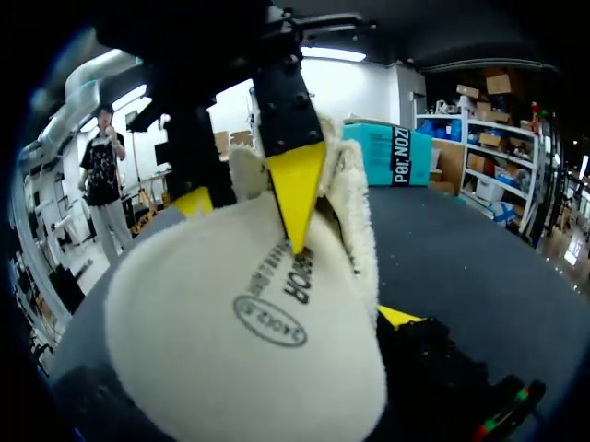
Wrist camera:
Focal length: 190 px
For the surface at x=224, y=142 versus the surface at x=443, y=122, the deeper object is the surface at x=443, y=122.
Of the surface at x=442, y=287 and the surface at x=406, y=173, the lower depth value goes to the surface at x=442, y=287.
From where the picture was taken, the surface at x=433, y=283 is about 13.8 centimeters away.
